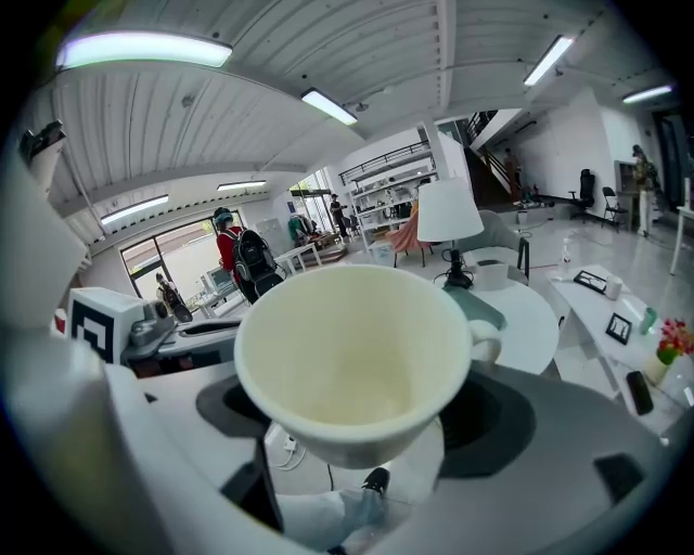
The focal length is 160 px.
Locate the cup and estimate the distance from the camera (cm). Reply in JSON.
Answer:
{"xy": [349, 359], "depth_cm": 9.7}

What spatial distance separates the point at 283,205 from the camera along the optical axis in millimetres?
4771

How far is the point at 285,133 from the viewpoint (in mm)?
2238

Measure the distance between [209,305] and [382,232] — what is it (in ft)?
11.524

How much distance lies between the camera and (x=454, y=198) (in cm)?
38.6

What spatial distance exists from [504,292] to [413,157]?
12.172 feet

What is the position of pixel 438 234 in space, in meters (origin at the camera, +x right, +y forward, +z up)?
(0.248, 0.433, 0.119)

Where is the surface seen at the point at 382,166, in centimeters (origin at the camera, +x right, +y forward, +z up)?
(66.1, 321.2, 244.2)

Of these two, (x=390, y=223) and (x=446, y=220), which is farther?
(x=390, y=223)

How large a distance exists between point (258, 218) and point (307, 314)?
5.412 metres

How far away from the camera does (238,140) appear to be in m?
1.859

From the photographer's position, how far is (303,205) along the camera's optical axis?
193.08 inches

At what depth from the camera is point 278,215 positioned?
471.0cm

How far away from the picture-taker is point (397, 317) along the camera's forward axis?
9.5cm

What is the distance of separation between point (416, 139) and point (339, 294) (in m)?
5.244

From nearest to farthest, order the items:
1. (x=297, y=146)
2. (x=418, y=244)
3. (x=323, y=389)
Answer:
(x=323, y=389) → (x=418, y=244) → (x=297, y=146)

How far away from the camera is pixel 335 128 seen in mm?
2518

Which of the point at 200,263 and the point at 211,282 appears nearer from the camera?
the point at 211,282
